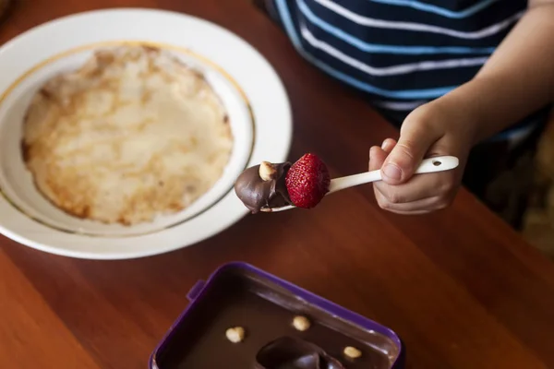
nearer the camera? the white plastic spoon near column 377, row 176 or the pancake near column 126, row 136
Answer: the white plastic spoon
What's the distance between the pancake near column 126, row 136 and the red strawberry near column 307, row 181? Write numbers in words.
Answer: twenty-four centimetres
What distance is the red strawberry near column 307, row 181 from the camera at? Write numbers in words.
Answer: fifty-four centimetres
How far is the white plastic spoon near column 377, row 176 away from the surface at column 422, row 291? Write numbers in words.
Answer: ten centimetres
